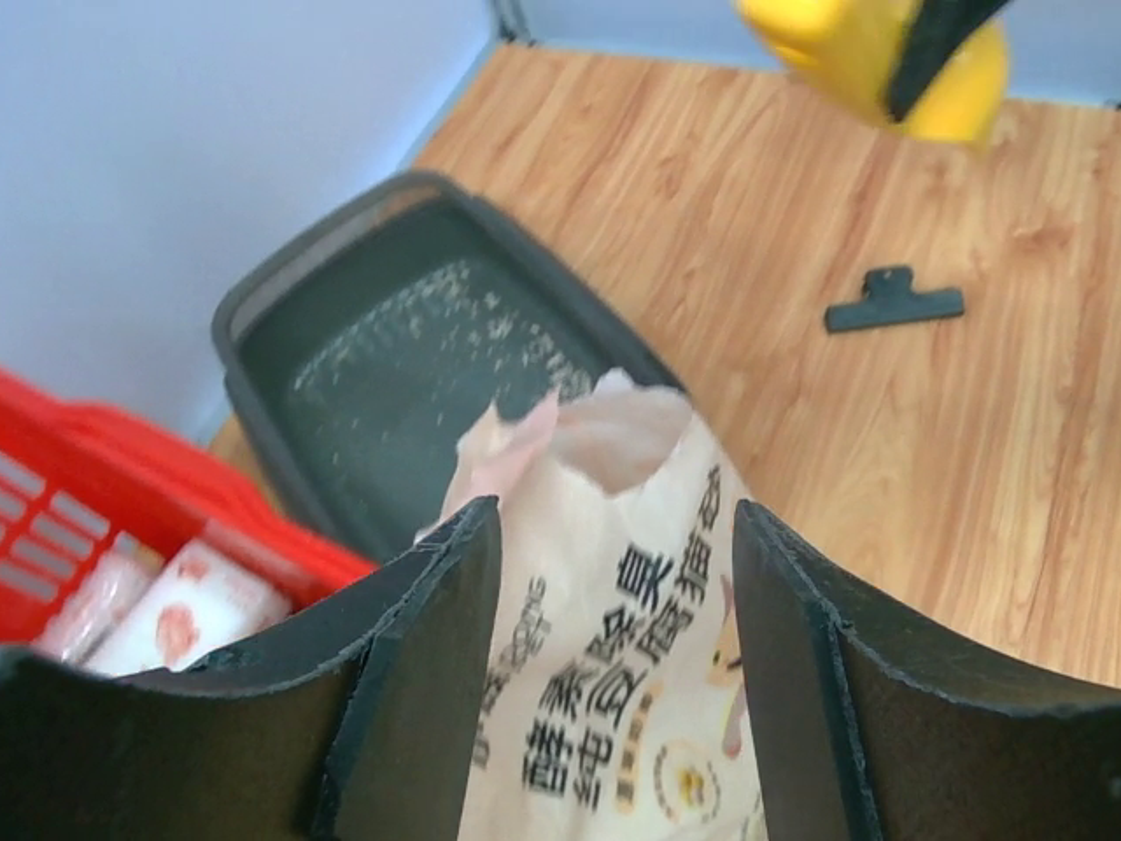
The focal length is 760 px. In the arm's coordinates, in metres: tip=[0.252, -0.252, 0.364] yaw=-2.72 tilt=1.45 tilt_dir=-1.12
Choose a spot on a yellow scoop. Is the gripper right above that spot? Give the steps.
Yellow scoop: pixel (852, 70)
Where the gripper would land: (755, 767)
Gap right in the image: about 0.060 m
Gap up in the image: about 0.105 m
Image right, in the arm's axes = (cos(yaw), sin(yaw)) = (cos(-2.72), sin(-2.72)) = (-0.912, -0.409)
Image up, in the arm's axes = (-sin(yaw), cos(yaw)) = (0.409, -0.912)
Move = gap right * image right + gap up * image up = 0.060 * (-0.912, -0.409) + 0.105 * (0.409, -0.912) = (-0.012, -0.120) m
New position = tip + move = (0.252, -0.252) + (-0.012, -0.120) = (0.240, -0.372) m
Length of the move = sqrt((-0.012)^2 + (-0.120)^2) = 0.121 m
Lined up (within 0.02 m)? 0.121 >= 0.02, so no
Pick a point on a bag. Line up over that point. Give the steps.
Bag: pixel (615, 757)
Where the gripper would land: (755, 767)
Gap right in the image: about -0.045 m
Gap up in the image: about -0.016 m
Image right, in the arm's axes = (cos(yaw), sin(yaw)) = (cos(-2.72), sin(-2.72)) = (-0.912, -0.409)
Image up, in the arm's axes = (-sin(yaw), cos(yaw)) = (0.409, -0.912)
Move = gap right * image right + gap up * image up = -0.045 * (-0.912, -0.409) + (-0.016) * (0.409, -0.912) = (0.034, 0.033) m
New position = tip + move = (0.252, -0.252) + (0.034, 0.033) = (0.286, -0.219) m
Length of the move = sqrt(0.034^2 + 0.033^2) = 0.047 m
Lined up before the move (within 0.02 m)? 0.047 >= 0.02, so no
